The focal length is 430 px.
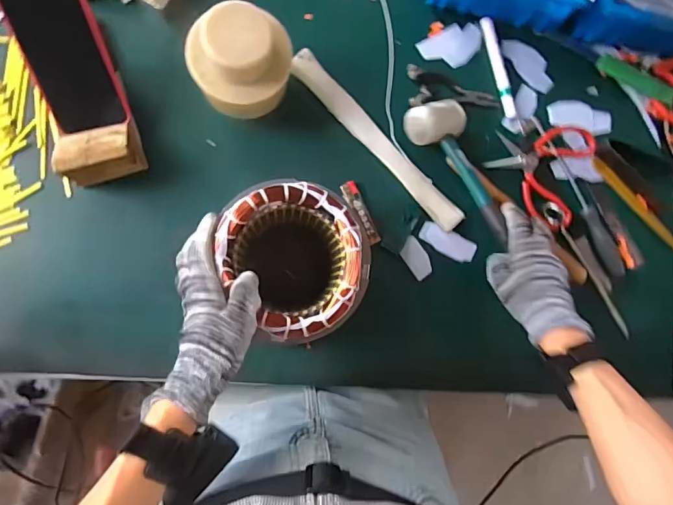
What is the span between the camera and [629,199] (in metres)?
0.62

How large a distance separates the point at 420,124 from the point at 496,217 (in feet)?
0.48

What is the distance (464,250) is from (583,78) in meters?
0.32

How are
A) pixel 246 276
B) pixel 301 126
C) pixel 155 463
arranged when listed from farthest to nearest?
pixel 301 126
pixel 246 276
pixel 155 463

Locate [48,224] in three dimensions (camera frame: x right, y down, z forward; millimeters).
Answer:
(-344, -33, 520)

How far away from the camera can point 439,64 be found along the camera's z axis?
0.60 metres

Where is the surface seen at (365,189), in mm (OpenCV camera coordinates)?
(39, -85, 590)

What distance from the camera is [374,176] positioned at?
583 mm

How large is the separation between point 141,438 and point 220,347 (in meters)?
0.08

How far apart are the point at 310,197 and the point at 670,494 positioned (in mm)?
367

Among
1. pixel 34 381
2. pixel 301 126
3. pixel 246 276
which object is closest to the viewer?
pixel 246 276

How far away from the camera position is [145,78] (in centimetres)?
54.2

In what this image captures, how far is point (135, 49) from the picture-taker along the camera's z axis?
1.786 feet

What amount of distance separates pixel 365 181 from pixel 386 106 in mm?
106

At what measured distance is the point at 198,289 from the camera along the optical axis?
1.216ft

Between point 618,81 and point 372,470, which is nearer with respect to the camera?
point 372,470

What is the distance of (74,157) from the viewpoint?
0.47 metres

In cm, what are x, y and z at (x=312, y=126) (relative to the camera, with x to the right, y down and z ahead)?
(-3.2, -16.7, 57.8)

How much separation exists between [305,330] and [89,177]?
306 millimetres

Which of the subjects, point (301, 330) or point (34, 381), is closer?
point (301, 330)

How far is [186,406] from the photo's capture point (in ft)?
1.07

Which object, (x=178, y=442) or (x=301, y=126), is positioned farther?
(x=301, y=126)

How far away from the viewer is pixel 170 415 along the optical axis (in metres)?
0.32
